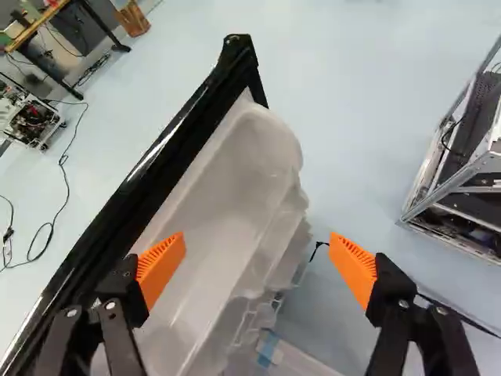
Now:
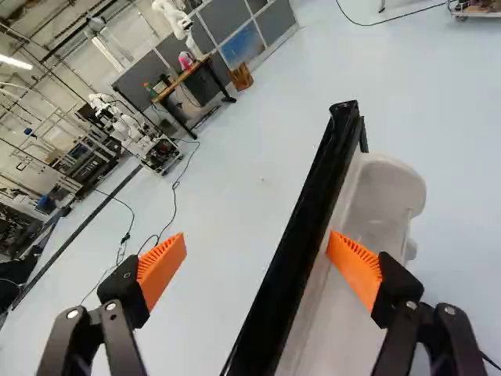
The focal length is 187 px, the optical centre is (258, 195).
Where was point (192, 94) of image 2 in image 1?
[66, 39]
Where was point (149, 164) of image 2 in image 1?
[19, 136]
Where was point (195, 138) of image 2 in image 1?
[81, 98]
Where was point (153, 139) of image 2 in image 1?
[16, 103]
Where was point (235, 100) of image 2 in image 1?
[129, 49]
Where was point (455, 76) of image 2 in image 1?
[331, 39]
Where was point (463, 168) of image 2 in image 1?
[328, 121]
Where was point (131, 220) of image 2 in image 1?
[11, 212]
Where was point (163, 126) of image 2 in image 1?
[29, 84]
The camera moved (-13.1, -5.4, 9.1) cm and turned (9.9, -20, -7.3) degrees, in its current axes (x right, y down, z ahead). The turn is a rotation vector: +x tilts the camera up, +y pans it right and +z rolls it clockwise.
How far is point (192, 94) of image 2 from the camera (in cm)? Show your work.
Match in image 1: (66, 39)
Lens distortion: too large to triangulate
Estimated depth ≈ 305.7 cm
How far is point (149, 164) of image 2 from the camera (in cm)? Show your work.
Match in image 1: (19, 136)
Lens distortion: too large to triangulate
Estimated depth ≈ 258.5 cm
